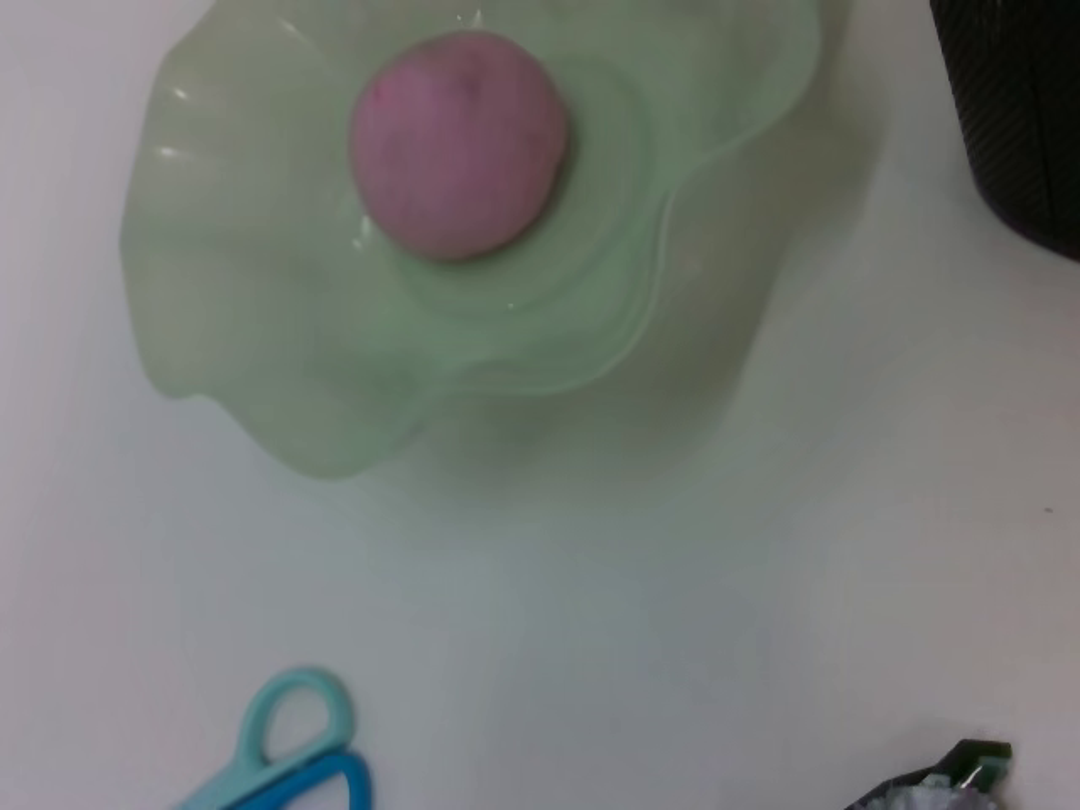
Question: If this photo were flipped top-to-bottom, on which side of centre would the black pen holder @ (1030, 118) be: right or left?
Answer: right

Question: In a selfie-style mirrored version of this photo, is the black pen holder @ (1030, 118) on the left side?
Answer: yes

